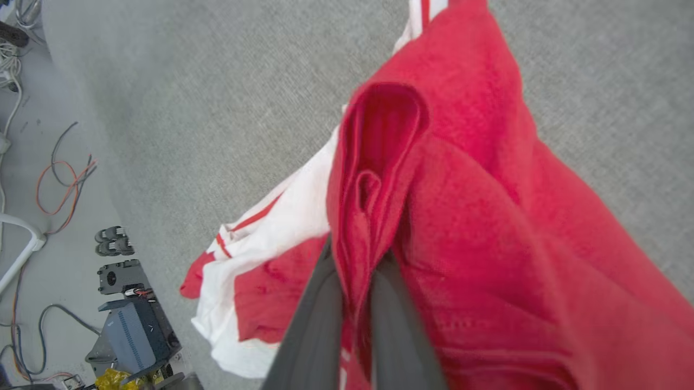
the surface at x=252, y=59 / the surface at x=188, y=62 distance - 4.4 cm
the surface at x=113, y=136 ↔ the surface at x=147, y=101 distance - 4.6 cm
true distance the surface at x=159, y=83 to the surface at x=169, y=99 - 1.2 cm
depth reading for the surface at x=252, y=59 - 15.9 cm
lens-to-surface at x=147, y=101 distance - 17.3 cm
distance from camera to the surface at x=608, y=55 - 9.2 cm
